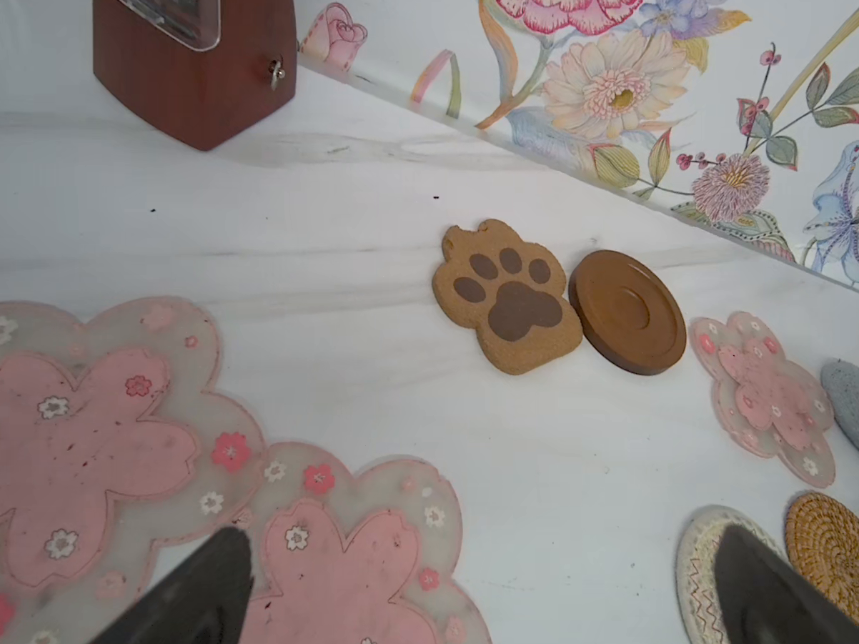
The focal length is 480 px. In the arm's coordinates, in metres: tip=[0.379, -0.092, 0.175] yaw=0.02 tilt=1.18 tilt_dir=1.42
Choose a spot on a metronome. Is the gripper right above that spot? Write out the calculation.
Metronome: pixel (192, 10)
Going straight down, the gripper lands at: (336, 641)
Offset right in the image ~ -0.146 m
Offset up in the image ~ 0.275 m
Image right, in the arm's axes = (cos(yaw), sin(yaw)) = (cos(0.02), sin(0.02)) = (1.000, 0.020)
Image up, in the arm's axes = (-sin(yaw), cos(yaw)) = (-0.020, 1.000)
Move = offset right * image right + offset up * image up = -0.146 * (1.000, 0.020) + 0.275 * (-0.020, 1.000) = (-0.151, 0.272) m
New position = tip + move = (0.379, -0.092) + (-0.151, 0.272) = (0.228, 0.180) m
Distance to move = sqrt((-0.151)**2 + 0.272**2) = 0.311 m
Lined up (within 0.02 m)? 0.311 >= 0.02, so no
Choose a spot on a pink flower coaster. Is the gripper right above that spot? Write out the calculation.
Pink flower coaster: pixel (773, 409)
Going straight down, the gripper lands at: (336, 641)
Offset right in the image ~ 0.342 m
Offset up in the image ~ 0.160 m
Image right, in the arm's axes = (cos(yaw), sin(yaw)) = (cos(0.02), sin(0.02)) = (1.000, 0.020)
Image up, in the arm's axes = (-sin(yaw), cos(yaw)) = (-0.020, 1.000)
Move = offset right * image right + offset up * image up = 0.342 * (1.000, 0.020) + 0.160 * (-0.020, 1.000) = (0.339, 0.167) m
New position = tip + move = (0.379, -0.092) + (0.339, 0.167) = (0.718, 0.075) m
Distance to move = sqrt(0.339**2 + 0.167**2) = 0.378 m
Lined up (within 0.02 m)? 0.378 >= 0.02, so no
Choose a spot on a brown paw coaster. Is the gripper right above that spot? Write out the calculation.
Brown paw coaster: pixel (497, 278)
Going straight down, the gripper lands at: (336, 641)
Offset right in the image ~ 0.081 m
Offset up in the image ~ 0.212 m
Image right, in the arm's axes = (cos(yaw), sin(yaw)) = (cos(0.02), sin(0.02)) = (1.000, 0.020)
Image up, in the arm's axes = (-sin(yaw), cos(yaw)) = (-0.020, 1.000)
Move = offset right * image right + offset up * image up = 0.081 * (1.000, 0.020) + 0.212 * (-0.020, 1.000) = (0.077, 0.214) m
New position = tip + move = (0.379, -0.092) + (0.077, 0.214) = (0.456, 0.122) m
Distance to move = sqrt(0.077**2 + 0.214**2) = 0.227 m
Lined up (within 0.02 m)? 0.227 >= 0.02, so no
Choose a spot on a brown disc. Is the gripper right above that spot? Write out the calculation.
Brown disc: pixel (621, 299)
Going straight down, the gripper lands at: (336, 641)
Offset right in the image ~ 0.196 m
Offset up in the image ~ 0.226 m
Image right, in the arm's axes = (cos(yaw), sin(yaw)) = (cos(0.02), sin(0.02)) = (1.000, 0.020)
Image up, in the arm's axes = (-sin(yaw), cos(yaw)) = (-0.020, 1.000)
Move = offset right * image right + offset up * image up = 0.196 * (1.000, 0.020) + 0.226 * (-0.020, 1.000) = (0.191, 0.230) m
New position = tip + move = (0.379, -0.092) + (0.191, 0.230) = (0.570, 0.138) m
Distance to move = sqrt(0.191**2 + 0.230**2) = 0.299 m
Lined up (within 0.02 m)? 0.299 >= 0.02, so no
